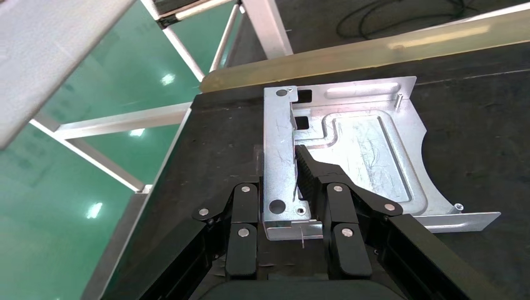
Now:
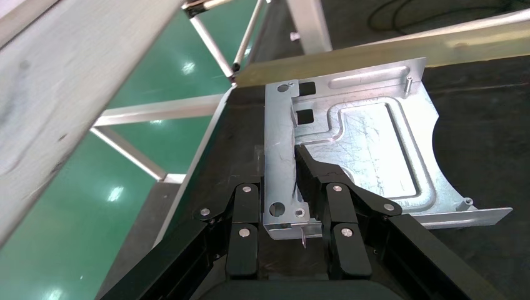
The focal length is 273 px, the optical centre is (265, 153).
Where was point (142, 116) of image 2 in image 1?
[114, 127]
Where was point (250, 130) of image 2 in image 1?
[213, 133]
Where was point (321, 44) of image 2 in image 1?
[282, 49]
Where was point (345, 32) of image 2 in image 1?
[315, 39]
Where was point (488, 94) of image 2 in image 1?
[421, 89]
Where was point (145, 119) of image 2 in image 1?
[118, 129]
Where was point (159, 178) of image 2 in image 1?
[137, 189]
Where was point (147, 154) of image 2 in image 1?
[123, 166]
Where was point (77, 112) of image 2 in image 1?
[12, 108]
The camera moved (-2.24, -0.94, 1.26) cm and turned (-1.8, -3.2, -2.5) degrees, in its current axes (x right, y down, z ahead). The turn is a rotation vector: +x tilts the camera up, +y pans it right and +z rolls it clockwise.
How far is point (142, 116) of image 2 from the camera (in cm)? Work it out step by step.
Match in image 1: (114, 127)
Lens distortion: small
Without the rotation = (114, 127) rotated by (1.8, 3.2, 2.5) degrees = (134, 113)
Parallax in x = 134 - 142 = -8 px, too small to triangulate
Depth by eye ~ 60.2 cm
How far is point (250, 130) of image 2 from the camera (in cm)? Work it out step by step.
Match in image 1: (213, 133)
Lens distortion: small
Without the rotation = (213, 133) rotated by (1.8, 3.2, 2.5) degrees = (230, 123)
Parallax in x = 230 - 250 = -20 px
Pixels from centre = 230 - 265 = -35 px
Depth = (focal length * move right - pixels from centre * move ahead) / parallax = (273 * (-2.24) - (-35) * 1.26) / (-20) = (-611.52 - (-44.1)) / (-20) = -567.42 / (-20) = 28.4 cm
